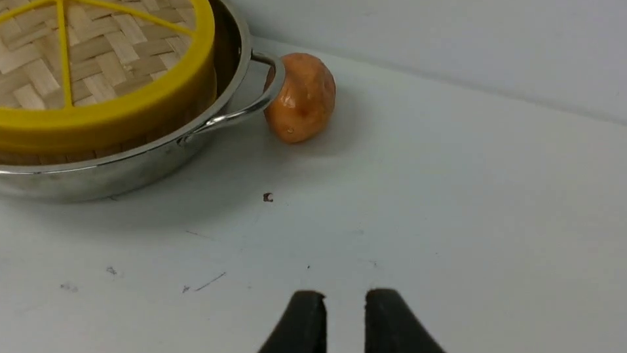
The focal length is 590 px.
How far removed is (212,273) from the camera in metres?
0.42

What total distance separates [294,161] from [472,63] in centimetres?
20.4

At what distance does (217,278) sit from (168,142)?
10.1 cm

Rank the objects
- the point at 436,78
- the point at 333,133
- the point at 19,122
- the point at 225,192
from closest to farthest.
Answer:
the point at 19,122 → the point at 225,192 → the point at 333,133 → the point at 436,78

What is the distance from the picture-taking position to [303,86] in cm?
47.4

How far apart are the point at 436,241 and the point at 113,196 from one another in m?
0.25

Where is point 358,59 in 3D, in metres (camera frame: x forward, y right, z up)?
(0.598, 0.045, 0.118)

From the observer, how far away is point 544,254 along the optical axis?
44.7 cm

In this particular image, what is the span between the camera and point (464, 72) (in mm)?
575

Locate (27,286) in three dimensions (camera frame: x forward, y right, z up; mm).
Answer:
(407, -192, -74)

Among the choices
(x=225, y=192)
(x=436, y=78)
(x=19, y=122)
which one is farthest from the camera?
(x=436, y=78)

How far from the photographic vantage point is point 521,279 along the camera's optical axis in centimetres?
43.1

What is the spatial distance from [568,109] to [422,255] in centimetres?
23.9

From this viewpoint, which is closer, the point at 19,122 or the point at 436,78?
the point at 19,122

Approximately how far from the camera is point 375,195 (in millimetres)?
477

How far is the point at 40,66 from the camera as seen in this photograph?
0.41 m

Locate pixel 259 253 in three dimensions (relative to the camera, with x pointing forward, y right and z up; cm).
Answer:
(43.5, -4.0, -5.6)

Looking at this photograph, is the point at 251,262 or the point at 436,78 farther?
the point at 436,78

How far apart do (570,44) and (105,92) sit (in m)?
0.39

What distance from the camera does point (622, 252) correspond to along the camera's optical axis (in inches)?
17.77

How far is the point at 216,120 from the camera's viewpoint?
0.42 m

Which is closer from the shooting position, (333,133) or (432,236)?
(432,236)

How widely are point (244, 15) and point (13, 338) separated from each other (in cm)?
36.7
